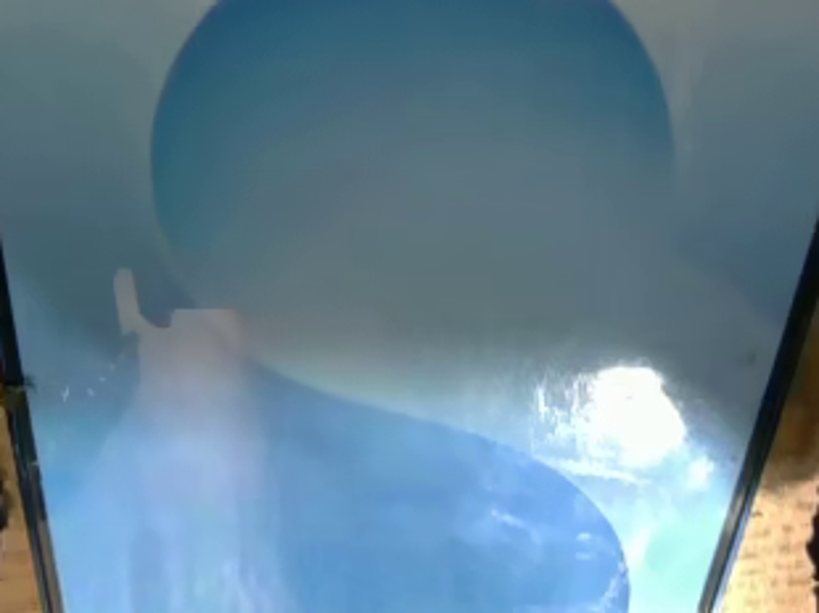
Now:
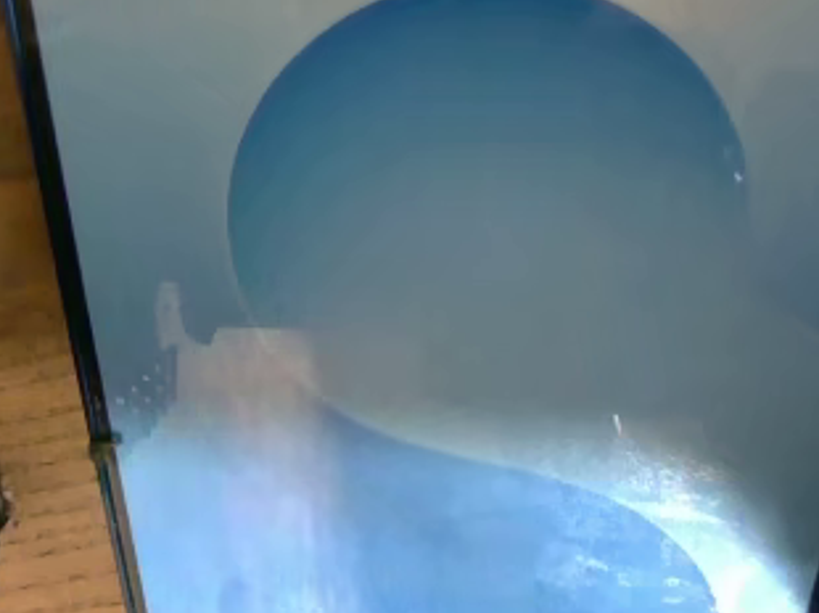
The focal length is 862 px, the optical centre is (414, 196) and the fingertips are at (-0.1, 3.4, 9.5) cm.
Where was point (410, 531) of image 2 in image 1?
[330, 488]
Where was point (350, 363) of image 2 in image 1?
[277, 319]
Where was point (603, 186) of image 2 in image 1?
[531, 143]
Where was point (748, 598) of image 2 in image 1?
[657, 553]
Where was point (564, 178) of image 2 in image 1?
[493, 134]
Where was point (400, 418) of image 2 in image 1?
[323, 371]
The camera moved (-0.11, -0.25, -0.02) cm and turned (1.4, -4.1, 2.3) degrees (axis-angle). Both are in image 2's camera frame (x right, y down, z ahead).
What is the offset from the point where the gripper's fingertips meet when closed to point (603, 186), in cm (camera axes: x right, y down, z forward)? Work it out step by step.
Match in image 1: (531, 143)
Lens distortion: small
Corrected for the turn = (531, 143) rotated by (-1.4, 4.1, -2.3) degrees = (593, 158)
Disparity in y = 158 - 186 = -28 px
Pixels from centre = 158 - 196 = -38 px
Depth = (focal length · move down - pixels from centre · move ahead) / disparity = (862 · (-0.25) - (-38) · (-0.02)) / (-28) = (-215.5 - 0.76) / (-28) = -216.26 / (-28) = 7.7 cm
Right of the camera = (x - centre x) · depth / focal length = (603 - 414) · 7.7 / 862 = 1.7 cm
Down from the camera = (y - centre y) · depth / focal length = (186 - 196) · 7.7 / 862 = -0.1 cm
From the fingertips = (right, down, depth) - fingertips = (1.7, -0.1, 7.7) - (-0.1, 3.4, 9.5) = (1.8, -3.5, -1.8) cm
Would closing now pinch that exact spot? no
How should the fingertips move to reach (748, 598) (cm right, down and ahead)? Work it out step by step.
Match in image 1: (657, 553)
Lens distortion: small
Corrected for the turn = (657, 553) rotated by (-1.4, 4.1, -2.3) degrees = (743, 575)
Disparity in y = 575 - 598 = -23 px
Pixels from centre = 575 - 196 = 379 px
Depth = (focal length · move down - pixels from centre · move ahead) / disparity = (862 · (-0.25) - 379 · (-0.02)) / (-23) = (-215.5 - (-7.58)) / (-23) = -207.92 / (-23) = 9.0 cm
Right of the camera = (x - centre x) · depth / focal length = (748 - 414) · 9.0 / 862 = 3.5 cm
Down from the camera = (y - centre y) · depth / focal length = (598 - 196) · 9.0 / 862 = 4.2 cm
From the fingertips = (right, down, depth) - fingertips = (3.5, 4.2, 9.0) - (-0.1, 3.4, 9.5) = (3.6, 0.8, -0.5) cm
Would closing now pinch that exact spot? maybe
